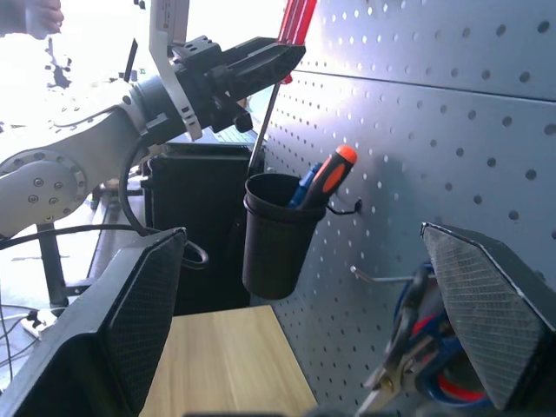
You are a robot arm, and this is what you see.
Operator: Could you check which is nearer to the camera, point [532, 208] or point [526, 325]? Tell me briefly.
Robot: Point [526, 325], by the look of it.
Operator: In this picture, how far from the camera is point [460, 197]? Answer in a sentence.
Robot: It's roughly 22.2 cm from the lens.
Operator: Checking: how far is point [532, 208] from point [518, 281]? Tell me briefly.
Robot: Just about 14.4 cm.
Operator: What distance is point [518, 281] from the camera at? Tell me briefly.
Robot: 6.8 cm.
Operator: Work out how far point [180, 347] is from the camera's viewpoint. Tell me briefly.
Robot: Around 49.4 cm.
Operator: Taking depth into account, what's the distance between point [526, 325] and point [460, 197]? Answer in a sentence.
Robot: I get 17.9 cm.
